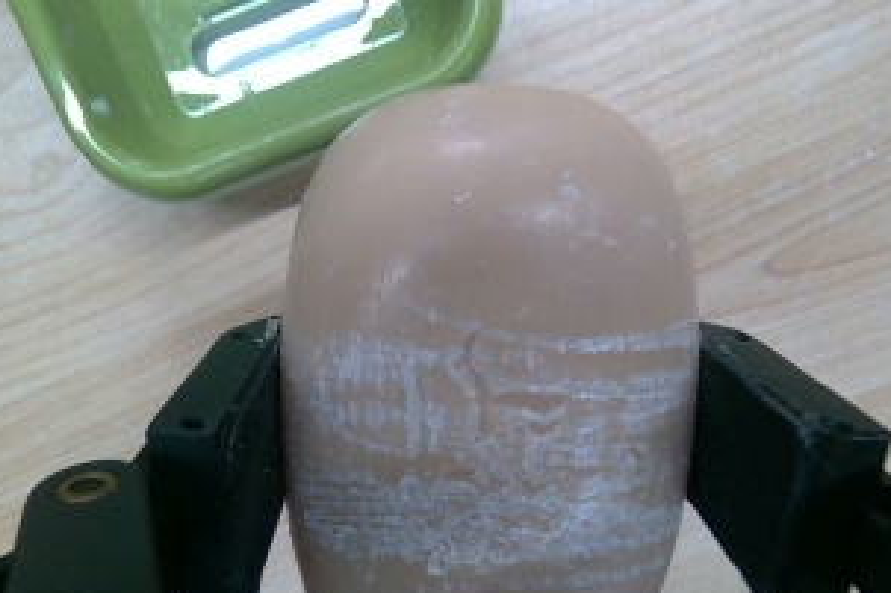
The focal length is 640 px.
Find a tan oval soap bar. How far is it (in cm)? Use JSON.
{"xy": [491, 334], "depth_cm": 6.8}
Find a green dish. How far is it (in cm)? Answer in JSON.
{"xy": [205, 89], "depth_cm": 15.4}
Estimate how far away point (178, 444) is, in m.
0.07
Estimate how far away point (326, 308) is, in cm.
7.1
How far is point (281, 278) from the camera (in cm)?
17.5
